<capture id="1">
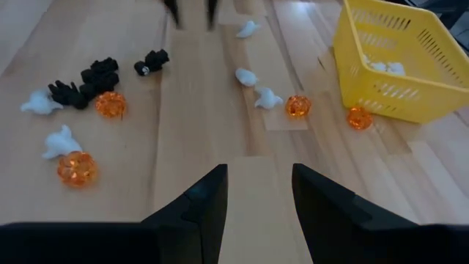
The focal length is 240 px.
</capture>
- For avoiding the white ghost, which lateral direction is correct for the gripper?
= right
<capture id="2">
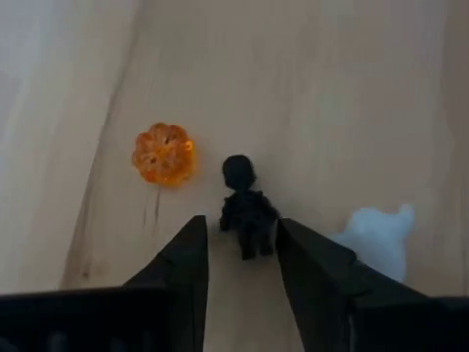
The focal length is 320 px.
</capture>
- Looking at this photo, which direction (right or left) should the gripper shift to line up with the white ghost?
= right
